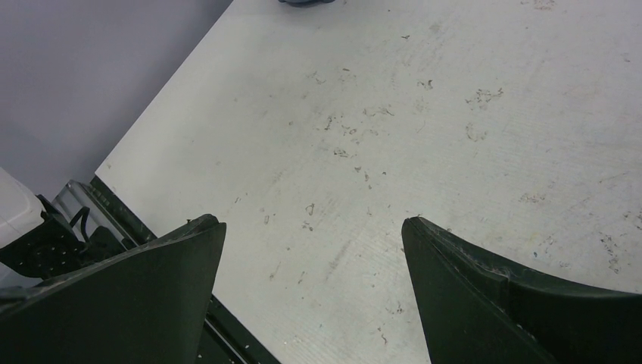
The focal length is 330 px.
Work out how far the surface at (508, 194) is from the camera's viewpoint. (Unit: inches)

12.0 in

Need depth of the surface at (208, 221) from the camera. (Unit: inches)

5.2 in

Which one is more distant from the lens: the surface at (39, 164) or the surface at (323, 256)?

the surface at (39, 164)

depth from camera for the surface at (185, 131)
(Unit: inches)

22.3 in

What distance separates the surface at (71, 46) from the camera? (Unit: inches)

22.4 in

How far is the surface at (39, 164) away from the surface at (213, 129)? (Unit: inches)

13.9 in

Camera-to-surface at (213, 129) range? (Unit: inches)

21.1 in

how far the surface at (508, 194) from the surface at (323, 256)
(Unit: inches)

7.5 in

